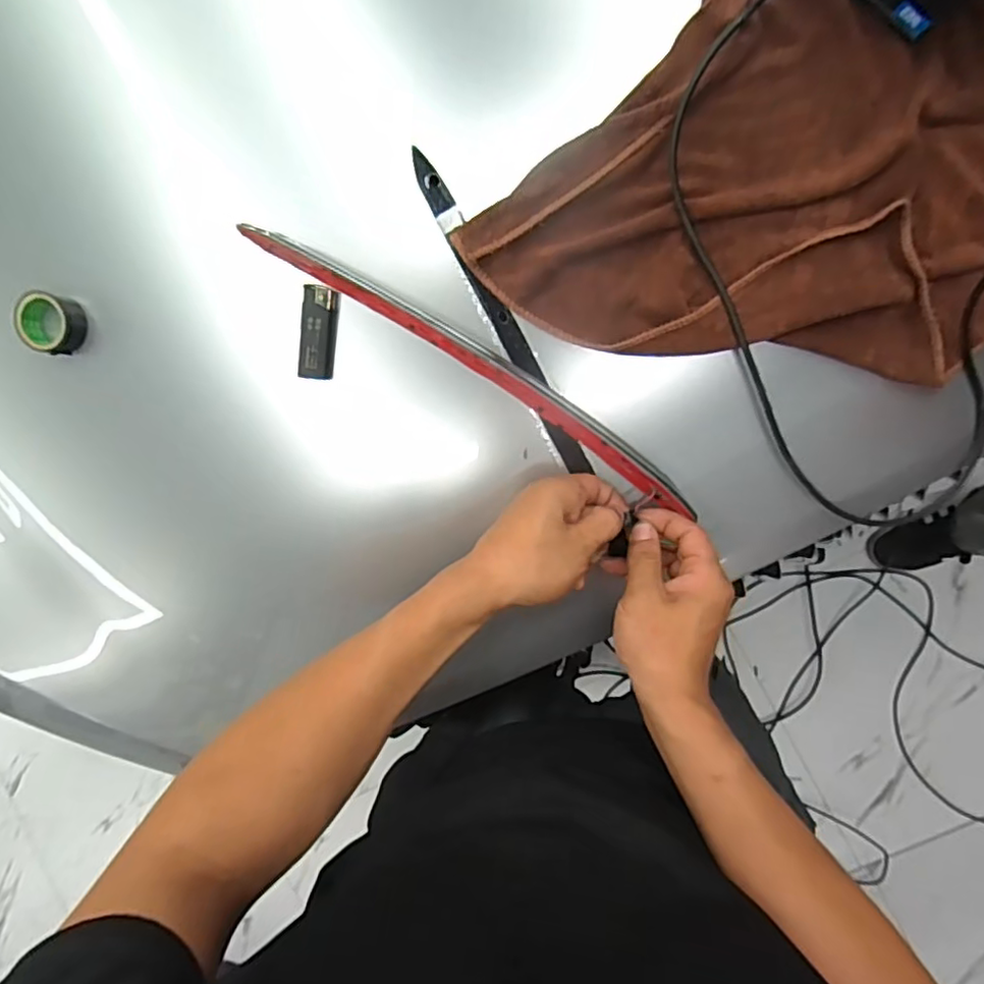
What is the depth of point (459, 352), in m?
0.44
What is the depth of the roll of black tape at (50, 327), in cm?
48.0
